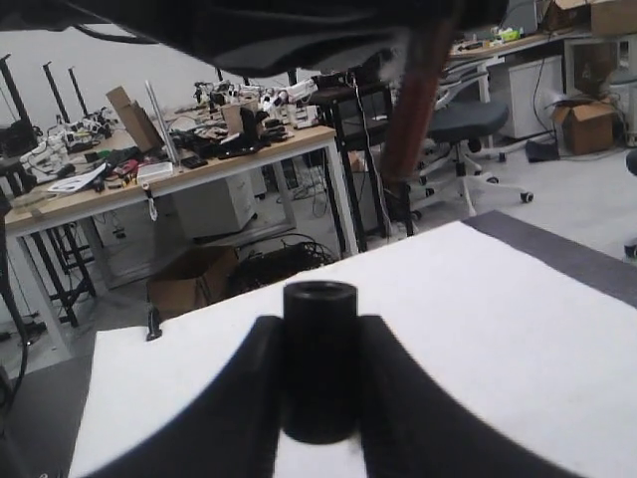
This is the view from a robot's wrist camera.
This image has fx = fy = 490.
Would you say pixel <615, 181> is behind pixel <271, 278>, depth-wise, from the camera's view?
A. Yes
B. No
A
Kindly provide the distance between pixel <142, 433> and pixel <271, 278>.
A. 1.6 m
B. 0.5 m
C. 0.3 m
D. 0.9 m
A
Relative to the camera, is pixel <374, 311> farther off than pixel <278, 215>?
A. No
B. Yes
A
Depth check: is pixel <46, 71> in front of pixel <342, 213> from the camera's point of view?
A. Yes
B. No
B
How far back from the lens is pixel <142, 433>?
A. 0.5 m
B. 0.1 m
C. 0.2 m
A
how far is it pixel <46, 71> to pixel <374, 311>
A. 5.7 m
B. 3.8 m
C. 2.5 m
B
